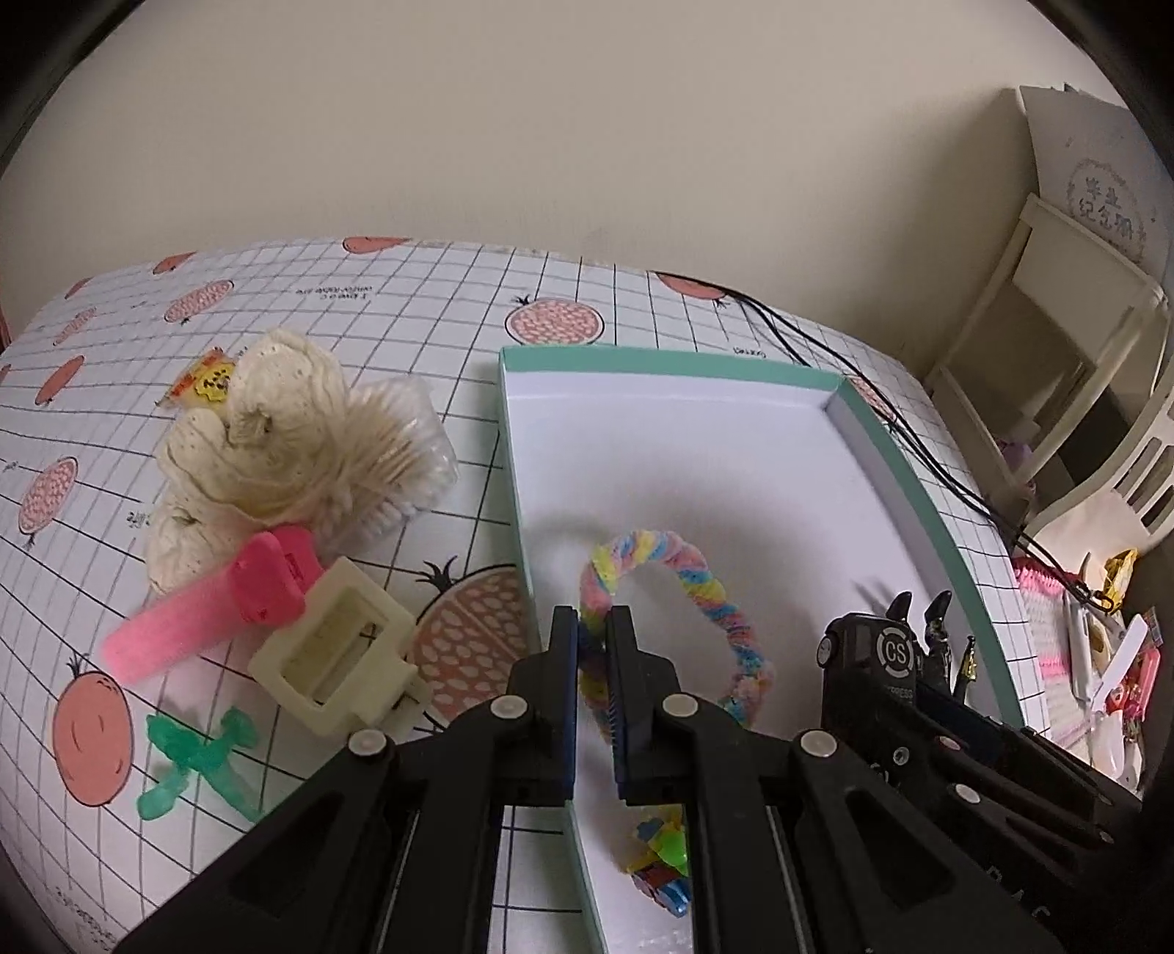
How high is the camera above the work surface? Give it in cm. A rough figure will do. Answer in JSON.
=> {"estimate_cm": 16}
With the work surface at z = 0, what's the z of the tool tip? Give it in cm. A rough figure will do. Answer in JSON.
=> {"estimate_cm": 3}
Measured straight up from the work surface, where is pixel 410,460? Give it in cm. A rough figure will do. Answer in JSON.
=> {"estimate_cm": 2}
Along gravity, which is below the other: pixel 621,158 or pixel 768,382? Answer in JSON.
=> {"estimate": "pixel 768,382"}
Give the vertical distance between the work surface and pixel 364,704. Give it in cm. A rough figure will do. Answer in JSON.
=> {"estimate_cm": 2}
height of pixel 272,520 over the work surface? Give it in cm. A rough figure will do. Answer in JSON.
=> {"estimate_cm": 4}
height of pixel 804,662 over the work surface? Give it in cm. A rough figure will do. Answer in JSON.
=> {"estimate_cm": 0}
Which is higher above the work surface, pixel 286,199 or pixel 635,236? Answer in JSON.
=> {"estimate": "pixel 286,199"}
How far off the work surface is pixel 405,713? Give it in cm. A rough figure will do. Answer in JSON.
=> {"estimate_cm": 0}
